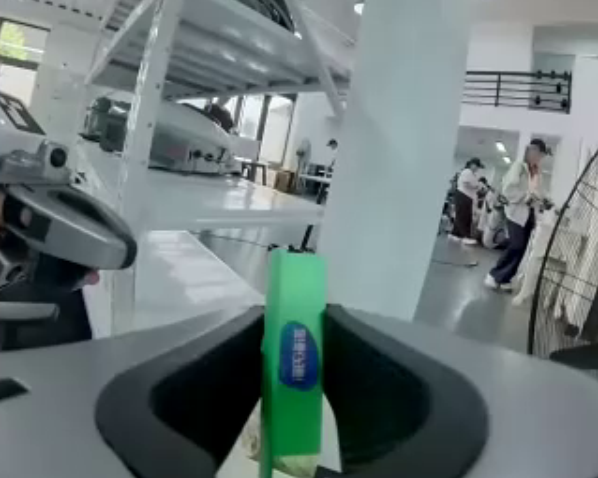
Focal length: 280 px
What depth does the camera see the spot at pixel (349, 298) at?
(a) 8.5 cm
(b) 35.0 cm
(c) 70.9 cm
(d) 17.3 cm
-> (c)
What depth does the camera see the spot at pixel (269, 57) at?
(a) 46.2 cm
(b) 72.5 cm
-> (b)
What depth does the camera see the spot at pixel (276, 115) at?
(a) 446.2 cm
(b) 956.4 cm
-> (a)
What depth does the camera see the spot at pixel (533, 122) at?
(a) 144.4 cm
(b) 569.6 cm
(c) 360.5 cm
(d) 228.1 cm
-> (c)
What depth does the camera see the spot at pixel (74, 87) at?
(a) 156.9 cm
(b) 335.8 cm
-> (b)
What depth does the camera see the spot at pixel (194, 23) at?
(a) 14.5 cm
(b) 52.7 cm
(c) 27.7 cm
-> (b)
